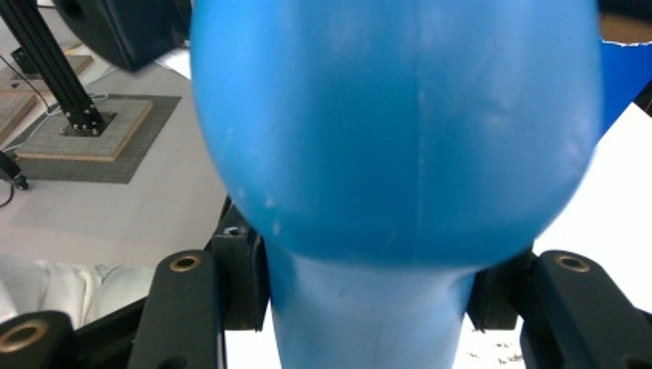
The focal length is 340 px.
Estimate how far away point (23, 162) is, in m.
1.326
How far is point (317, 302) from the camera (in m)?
0.067
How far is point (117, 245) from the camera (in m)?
1.082
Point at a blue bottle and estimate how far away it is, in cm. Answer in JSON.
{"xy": [402, 114], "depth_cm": 4.4}
